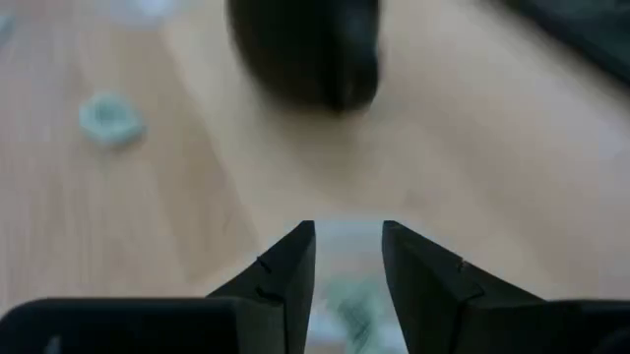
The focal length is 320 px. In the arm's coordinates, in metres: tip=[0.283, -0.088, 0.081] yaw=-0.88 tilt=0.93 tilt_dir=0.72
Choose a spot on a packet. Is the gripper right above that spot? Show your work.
Packet: pixel (350, 307)
Going straight down, the gripper lands at: (340, 293)
Gap right in the image ≈ 0.006 m
Gap up in the image ≈ -0.007 m
Image right, in the arm's axes = (cos(yaw), sin(yaw)) = (cos(-0.88), sin(-0.88)) = (0.637, -0.771)
Image up, in the arm's axes = (-sin(yaw), cos(yaw)) = (0.771, 0.637)
Move = gap right * image right + gap up * image up = 0.006 * (0.637, -0.771) + (-0.007) * (0.771, 0.637) = (-0.002, -0.009) m
Target = tip + move = (0.283, -0.088) + (-0.002, -0.009) = (0.281, -0.097) m
Distance to move = sqrt((-0.002)^2 + (-0.009)^2) = 0.009 m
Lined up (within 0.02 m)? 0.009 < 0.02, so yes
